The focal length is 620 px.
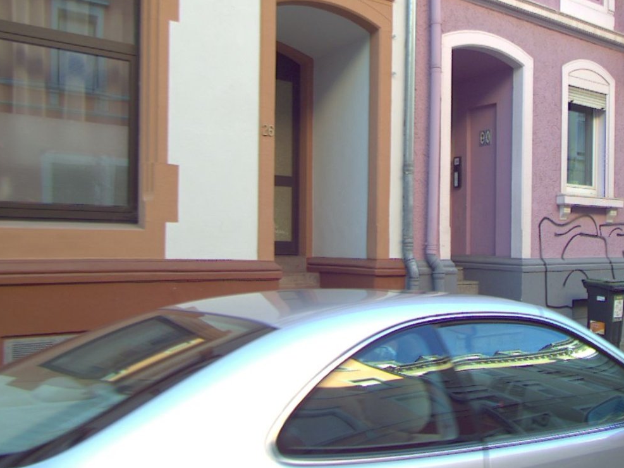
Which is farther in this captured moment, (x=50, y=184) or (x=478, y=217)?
(x=478, y=217)

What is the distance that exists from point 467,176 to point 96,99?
5.74 meters

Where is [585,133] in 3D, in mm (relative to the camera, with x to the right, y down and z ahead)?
(4184, -1471, 9311)

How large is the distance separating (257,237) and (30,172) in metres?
2.00

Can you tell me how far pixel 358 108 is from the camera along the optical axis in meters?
6.99

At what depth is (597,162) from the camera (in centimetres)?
915

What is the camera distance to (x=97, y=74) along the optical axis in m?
9.72

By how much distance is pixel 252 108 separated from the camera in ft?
19.4

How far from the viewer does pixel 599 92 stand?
9.12 meters

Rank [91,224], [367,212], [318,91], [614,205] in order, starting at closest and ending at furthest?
[91,224] < [367,212] < [318,91] < [614,205]

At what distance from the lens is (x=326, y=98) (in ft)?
24.7

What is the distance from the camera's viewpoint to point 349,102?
715 centimetres

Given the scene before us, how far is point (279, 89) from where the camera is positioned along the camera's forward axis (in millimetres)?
7858

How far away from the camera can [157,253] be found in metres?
5.45

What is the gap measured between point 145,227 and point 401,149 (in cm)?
300

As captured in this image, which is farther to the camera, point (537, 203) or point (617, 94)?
point (617, 94)

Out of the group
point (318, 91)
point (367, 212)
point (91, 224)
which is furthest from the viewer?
point (318, 91)

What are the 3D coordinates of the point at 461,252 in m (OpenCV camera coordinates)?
(2.15, 0.25, 8.80)

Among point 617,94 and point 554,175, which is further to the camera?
point 617,94

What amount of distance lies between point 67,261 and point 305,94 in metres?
3.90

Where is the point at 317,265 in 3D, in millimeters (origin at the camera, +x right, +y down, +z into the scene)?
(72, 368, 7581)

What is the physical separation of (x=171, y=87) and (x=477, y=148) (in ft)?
15.8

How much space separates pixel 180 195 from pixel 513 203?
4.56 m
